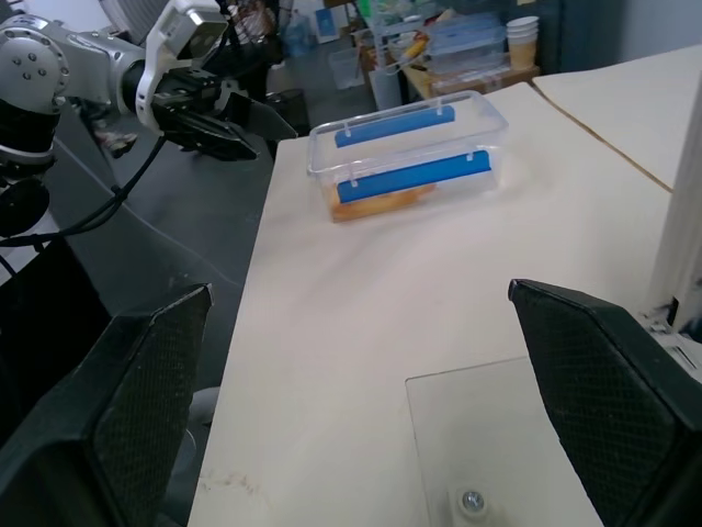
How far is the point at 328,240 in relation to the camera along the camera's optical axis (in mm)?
440

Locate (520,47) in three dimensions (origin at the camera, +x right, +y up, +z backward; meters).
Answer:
(0.398, 0.479, -0.966)

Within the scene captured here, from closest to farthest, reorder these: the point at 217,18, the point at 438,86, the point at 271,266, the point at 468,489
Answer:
the point at 468,489, the point at 217,18, the point at 271,266, the point at 438,86

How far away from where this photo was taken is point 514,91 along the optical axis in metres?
0.63

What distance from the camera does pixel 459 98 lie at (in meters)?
0.51

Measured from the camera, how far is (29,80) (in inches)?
12.71

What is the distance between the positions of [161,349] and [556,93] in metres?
0.66

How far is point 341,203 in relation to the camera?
446 millimetres

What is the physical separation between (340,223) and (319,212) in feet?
0.12

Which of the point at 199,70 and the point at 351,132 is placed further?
the point at 351,132

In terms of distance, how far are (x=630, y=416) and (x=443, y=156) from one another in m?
0.38

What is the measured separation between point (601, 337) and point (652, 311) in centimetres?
21.3

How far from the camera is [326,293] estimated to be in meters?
0.38

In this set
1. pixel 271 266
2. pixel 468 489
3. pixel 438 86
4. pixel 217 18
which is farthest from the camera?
pixel 438 86

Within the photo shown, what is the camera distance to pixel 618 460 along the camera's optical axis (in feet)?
0.21

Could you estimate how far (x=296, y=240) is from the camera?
1.481 ft

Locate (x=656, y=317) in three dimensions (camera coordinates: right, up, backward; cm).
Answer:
(17.3, -3.1, -23.7)

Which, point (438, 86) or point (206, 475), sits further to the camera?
point (438, 86)

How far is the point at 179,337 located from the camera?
0.266ft

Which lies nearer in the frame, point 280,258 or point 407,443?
point 407,443

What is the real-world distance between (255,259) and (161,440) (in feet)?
1.22

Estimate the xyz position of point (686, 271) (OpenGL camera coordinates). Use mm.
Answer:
(172, -5, -215)

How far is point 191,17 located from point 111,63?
8.6 centimetres
